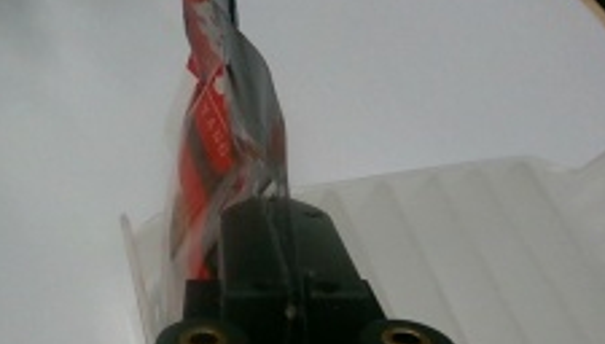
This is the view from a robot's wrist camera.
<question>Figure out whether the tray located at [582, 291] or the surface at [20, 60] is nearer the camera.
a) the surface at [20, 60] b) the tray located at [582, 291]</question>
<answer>b</answer>
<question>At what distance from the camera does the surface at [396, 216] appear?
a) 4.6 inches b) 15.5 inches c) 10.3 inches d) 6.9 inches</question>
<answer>c</answer>
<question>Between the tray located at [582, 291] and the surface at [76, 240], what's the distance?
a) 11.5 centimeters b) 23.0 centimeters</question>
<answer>b</answer>
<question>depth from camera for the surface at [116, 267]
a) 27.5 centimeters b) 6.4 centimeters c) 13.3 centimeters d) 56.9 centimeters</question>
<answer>a</answer>
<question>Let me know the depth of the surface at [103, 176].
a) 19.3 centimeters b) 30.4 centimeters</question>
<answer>b</answer>
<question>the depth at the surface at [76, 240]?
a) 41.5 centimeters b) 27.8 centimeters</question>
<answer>b</answer>
